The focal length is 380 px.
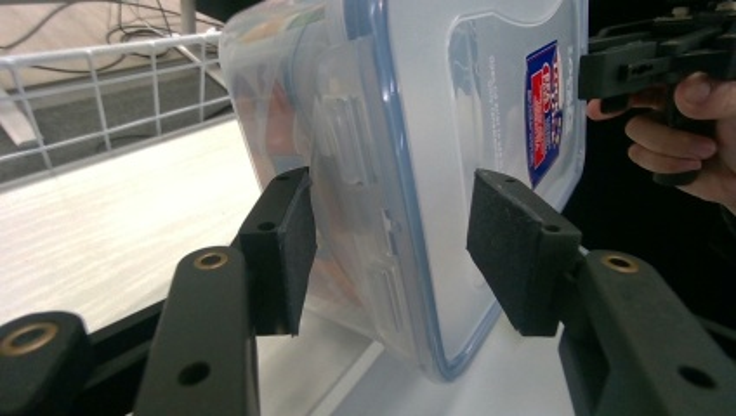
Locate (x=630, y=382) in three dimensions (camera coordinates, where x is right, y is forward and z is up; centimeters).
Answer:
(3.7, 5.2, -2.4)

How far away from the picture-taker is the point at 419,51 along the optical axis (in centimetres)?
10.5

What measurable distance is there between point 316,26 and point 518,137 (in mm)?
122

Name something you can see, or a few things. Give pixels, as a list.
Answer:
- container (417, 174)

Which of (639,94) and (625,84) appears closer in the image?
(625,84)

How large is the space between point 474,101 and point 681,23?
181 mm

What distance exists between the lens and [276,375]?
1.025 ft

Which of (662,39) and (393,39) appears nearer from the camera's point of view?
(393,39)

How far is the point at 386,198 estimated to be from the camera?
0.106 m

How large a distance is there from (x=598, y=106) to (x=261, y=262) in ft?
0.873

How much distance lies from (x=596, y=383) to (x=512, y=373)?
15.24 inches

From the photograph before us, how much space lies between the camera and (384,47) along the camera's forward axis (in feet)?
0.301

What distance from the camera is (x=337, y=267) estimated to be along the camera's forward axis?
0.477 feet

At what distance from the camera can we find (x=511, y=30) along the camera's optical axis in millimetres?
166

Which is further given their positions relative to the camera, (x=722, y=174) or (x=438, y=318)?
(x=722, y=174)

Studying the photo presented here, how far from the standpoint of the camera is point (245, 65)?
0.429 ft

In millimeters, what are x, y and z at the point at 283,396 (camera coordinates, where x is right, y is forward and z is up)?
(-67, 303, -153)

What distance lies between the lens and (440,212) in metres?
0.128
